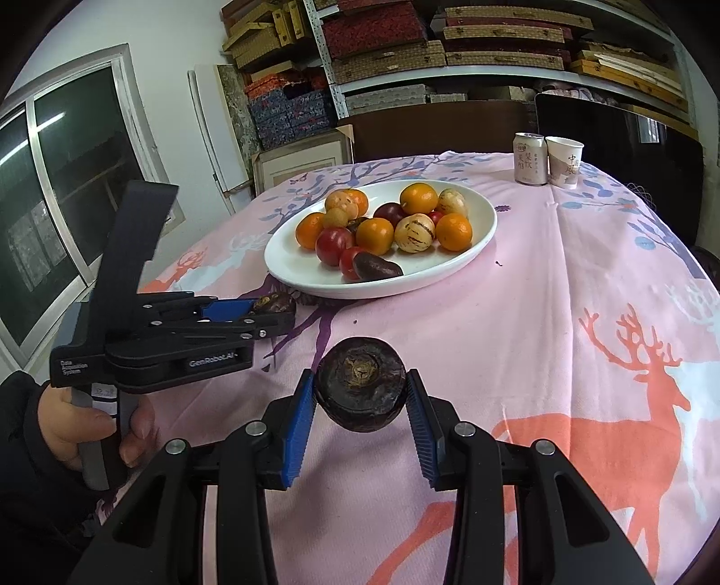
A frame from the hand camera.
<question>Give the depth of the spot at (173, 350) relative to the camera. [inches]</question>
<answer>It's about 4.2 in away.</answer>
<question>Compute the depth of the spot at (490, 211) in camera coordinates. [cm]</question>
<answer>The depth is 25.4 cm.</answer>
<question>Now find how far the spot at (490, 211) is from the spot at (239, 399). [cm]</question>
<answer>Straight line: 28.9 cm.</answer>
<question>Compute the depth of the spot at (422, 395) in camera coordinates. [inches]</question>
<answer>3.8 in from the camera.</answer>
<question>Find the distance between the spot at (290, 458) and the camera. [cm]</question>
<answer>7.0 cm or so.</answer>
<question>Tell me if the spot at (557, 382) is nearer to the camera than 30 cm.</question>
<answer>Yes</answer>
